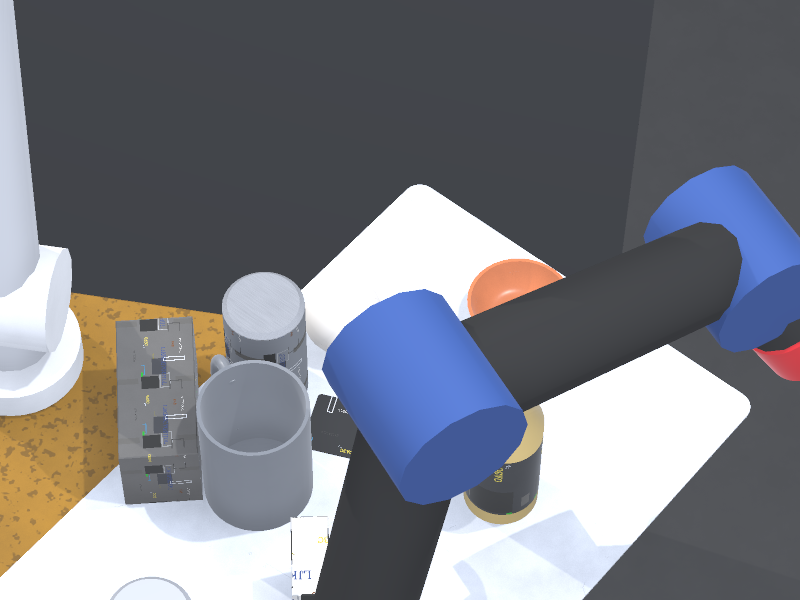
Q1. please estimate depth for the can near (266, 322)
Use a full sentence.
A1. From the viewpoint of this photo, the can near (266, 322) is 2.08 m away.

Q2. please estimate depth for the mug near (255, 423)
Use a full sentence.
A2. From the viewpoint of this photo, the mug near (255, 423) is 2.14 m away.

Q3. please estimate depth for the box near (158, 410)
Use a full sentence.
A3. From the viewpoint of this photo, the box near (158, 410) is 2.09 m away.

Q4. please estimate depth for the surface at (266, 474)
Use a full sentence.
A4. From the viewpoint of this photo, the surface at (266, 474) is 2.04 m away.

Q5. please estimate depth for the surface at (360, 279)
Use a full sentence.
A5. From the viewpoint of this photo, the surface at (360, 279) is 2.19 m away.

